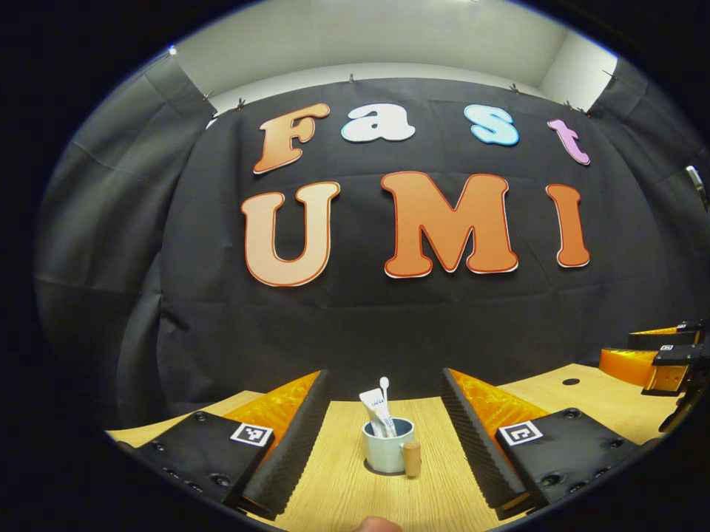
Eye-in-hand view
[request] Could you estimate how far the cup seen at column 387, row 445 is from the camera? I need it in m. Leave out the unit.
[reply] 0.271
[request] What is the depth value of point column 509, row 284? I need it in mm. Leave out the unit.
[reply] 571
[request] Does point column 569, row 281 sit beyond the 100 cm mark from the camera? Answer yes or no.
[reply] no
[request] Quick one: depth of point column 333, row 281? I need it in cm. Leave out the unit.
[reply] 62.9
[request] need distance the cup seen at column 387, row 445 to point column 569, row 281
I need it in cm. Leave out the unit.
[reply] 77.9
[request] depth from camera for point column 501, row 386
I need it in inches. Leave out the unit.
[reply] 21.9
